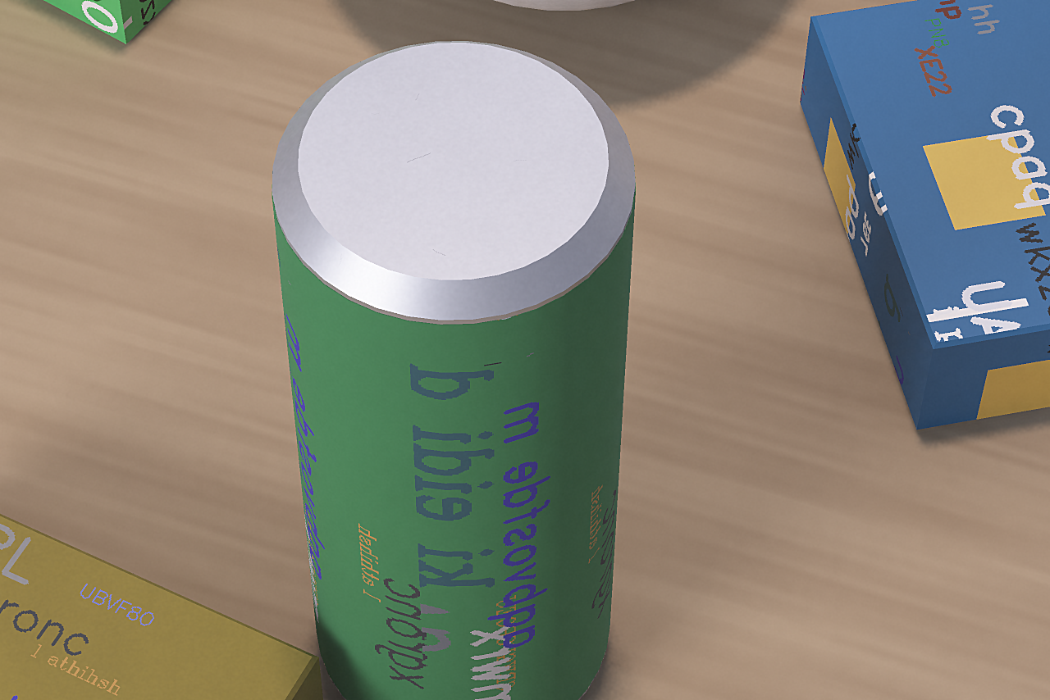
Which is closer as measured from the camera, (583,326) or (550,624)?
(583,326)

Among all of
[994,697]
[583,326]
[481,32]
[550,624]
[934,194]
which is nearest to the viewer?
[583,326]

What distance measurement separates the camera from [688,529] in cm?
53.5

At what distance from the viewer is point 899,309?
54.5 cm

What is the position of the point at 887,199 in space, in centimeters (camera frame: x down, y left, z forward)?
(-2.9, -6.9, 54.7)

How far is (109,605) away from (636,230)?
144 mm

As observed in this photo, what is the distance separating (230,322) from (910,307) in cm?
13.3

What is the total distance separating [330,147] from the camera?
41.4 centimetres

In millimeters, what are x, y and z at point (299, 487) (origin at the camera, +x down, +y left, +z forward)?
(26, 43, 540)

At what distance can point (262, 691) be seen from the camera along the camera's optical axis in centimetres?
48.1

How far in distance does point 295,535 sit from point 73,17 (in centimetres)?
14.2

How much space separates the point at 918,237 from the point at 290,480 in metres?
0.127

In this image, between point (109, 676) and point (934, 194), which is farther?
point (934, 194)

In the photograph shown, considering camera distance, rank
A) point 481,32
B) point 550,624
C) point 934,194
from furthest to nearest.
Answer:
1. point 481,32
2. point 934,194
3. point 550,624

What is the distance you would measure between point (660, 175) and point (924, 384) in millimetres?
80

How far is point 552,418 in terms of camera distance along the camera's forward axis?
42.8 centimetres

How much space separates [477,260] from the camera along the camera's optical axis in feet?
1.319

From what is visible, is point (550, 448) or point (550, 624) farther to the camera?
point (550, 624)

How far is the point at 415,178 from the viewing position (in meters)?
0.411

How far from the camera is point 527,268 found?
0.401 metres

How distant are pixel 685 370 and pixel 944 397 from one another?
0.167ft

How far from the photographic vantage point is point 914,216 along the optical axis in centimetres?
54.4

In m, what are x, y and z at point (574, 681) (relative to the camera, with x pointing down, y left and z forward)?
(0.058, -0.009, 0.500)
